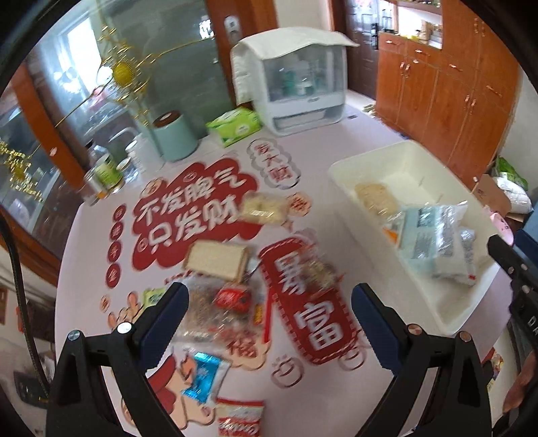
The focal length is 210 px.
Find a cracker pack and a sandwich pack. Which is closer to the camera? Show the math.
Cracker pack: at (266, 207), depth ≈ 34.9 cm
Sandwich pack: at (219, 261), depth ≈ 30.5 cm
Comparison: 30.5 < 34.9
Closer: sandwich pack
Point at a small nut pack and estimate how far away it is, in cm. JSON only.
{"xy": [319, 269], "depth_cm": 27.1}
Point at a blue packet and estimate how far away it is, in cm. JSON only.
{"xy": [202, 376], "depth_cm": 21.2}
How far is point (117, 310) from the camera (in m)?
0.300
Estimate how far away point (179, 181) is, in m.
0.479
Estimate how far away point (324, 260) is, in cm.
30.7
